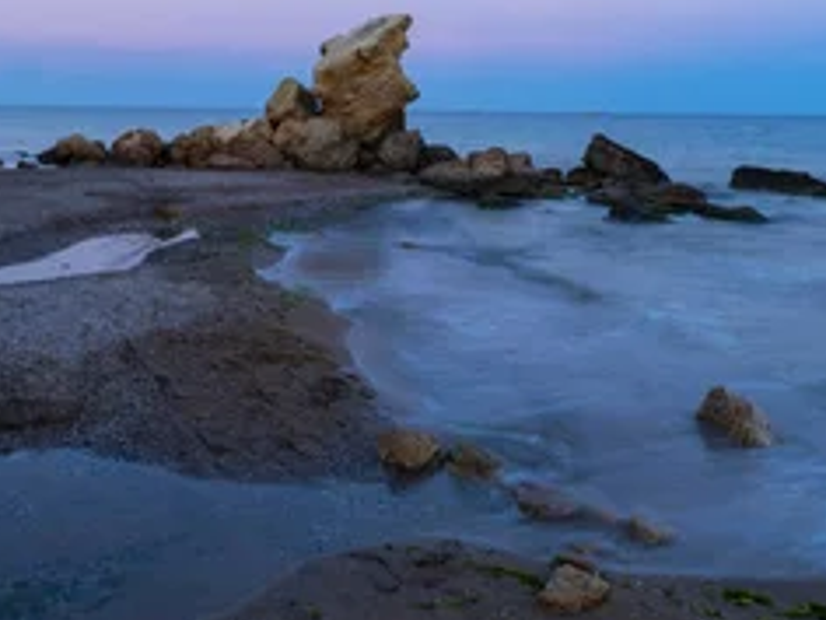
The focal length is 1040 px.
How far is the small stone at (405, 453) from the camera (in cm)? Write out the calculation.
Edges: (376, 450), (443, 450)
Actual span ~ 35.9 cm
Apparent span = 443 - 376 = 67 px
Depth = focal length * actual span / apparent span = 1040 * 35.9 / 67 = 557.3 cm
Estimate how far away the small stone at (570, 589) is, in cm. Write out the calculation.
Edges: (540, 589), (612, 588)
Actual span ~ 26.9 cm
Apparent span = sqrt((612 - 540)**2 + (589 - 588)**2) = 72 px
Depth = focal length * actual span / apparent span = 1040 * 26.9 / 72 = 388.6 cm
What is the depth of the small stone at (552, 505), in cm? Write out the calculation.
Edges: (512, 493), (585, 512)
Actual span ~ 36.3 cm
Apparent span = sqrt((585 - 512)**2 + (512 - 493)**2) = 75 px
Depth = focal length * actual span / apparent span = 1040 * 36.3 / 75 = 503.4 cm
